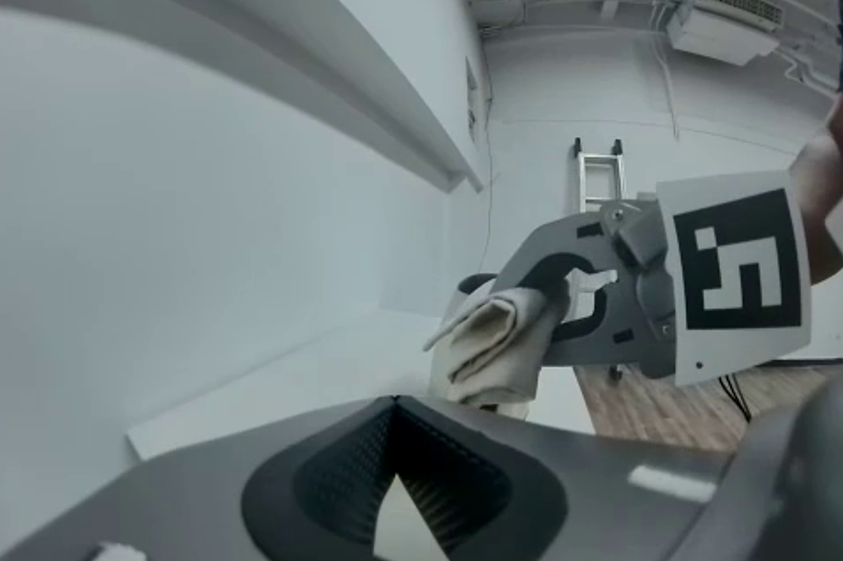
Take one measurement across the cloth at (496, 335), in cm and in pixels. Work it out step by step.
Actual size ≈ 6.6 cm
Opposite edges: (447, 317), (544, 354)
Size in the image = √((544 - 447)² + (354 - 317)²) = 104 px
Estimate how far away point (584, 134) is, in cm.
182.6
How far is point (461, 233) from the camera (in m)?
1.876
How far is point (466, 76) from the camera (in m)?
1.331
